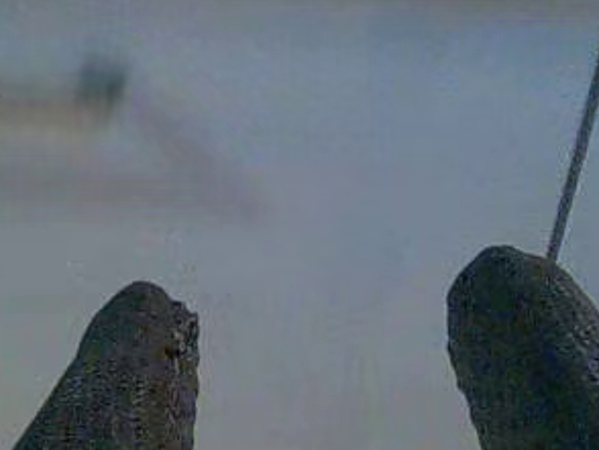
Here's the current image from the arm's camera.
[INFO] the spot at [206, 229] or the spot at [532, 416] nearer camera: the spot at [532, 416]
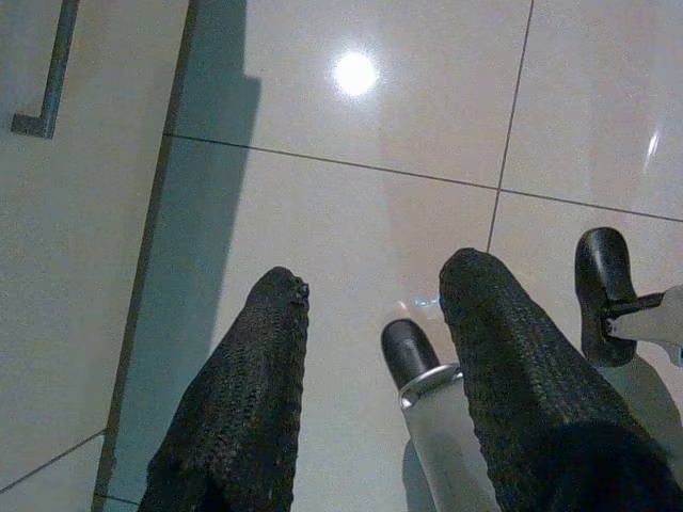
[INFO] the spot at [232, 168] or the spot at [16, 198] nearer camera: the spot at [16, 198]
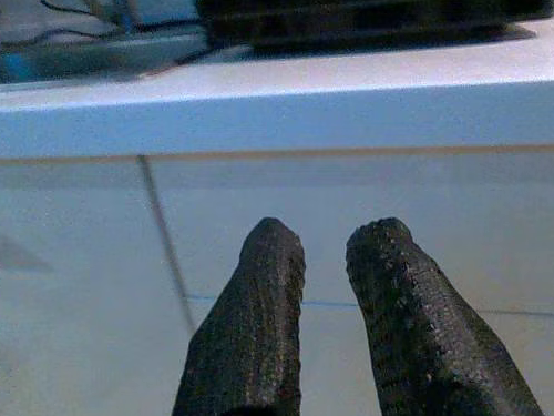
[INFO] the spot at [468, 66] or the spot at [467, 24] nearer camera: the spot at [468, 66]
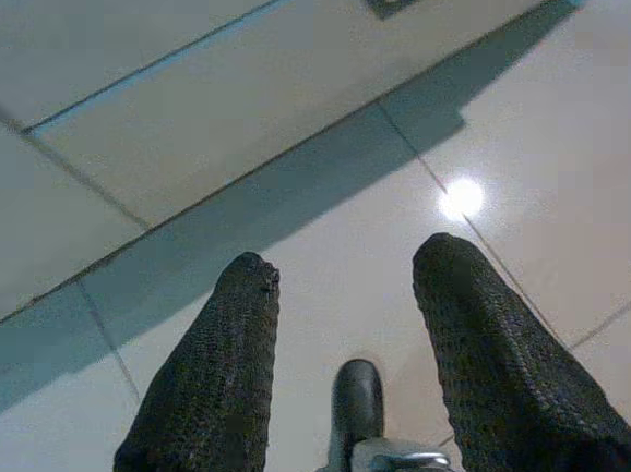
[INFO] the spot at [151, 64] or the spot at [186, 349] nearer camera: the spot at [186, 349]
